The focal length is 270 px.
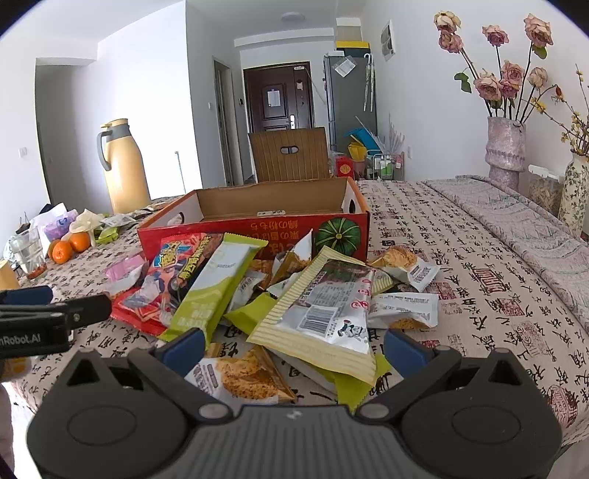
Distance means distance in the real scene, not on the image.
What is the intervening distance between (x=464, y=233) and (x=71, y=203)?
442.2cm

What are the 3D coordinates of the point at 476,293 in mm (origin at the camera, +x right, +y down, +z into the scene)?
(209, 31, 266)

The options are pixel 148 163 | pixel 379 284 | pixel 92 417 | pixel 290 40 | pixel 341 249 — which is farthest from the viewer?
pixel 290 40

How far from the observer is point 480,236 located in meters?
0.394

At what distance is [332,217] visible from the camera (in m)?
0.319

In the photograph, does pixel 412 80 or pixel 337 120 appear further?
pixel 337 120

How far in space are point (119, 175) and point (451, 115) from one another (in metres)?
1.426

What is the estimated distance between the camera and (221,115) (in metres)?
3.332

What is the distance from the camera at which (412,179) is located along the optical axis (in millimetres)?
1784

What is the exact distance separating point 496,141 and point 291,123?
173.80 inches

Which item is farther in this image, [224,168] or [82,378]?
[224,168]

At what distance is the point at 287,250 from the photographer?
34.4 centimetres

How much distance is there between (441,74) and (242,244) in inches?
57.18

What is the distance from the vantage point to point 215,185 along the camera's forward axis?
10.371 feet

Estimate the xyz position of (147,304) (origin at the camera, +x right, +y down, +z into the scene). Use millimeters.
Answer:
(-149, 38, 246)

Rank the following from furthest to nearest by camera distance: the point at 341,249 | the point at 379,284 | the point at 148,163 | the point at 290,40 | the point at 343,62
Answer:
the point at 290,40 > the point at 148,163 > the point at 343,62 > the point at 341,249 > the point at 379,284

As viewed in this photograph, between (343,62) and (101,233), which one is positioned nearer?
(101,233)

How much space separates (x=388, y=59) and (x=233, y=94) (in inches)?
104.32

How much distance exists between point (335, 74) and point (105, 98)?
9.021 feet

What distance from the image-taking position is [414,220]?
0.474 metres

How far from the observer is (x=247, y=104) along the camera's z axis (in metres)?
4.208

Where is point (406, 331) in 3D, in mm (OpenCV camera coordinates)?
(102, 60, 233)

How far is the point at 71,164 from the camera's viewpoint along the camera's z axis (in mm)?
2626
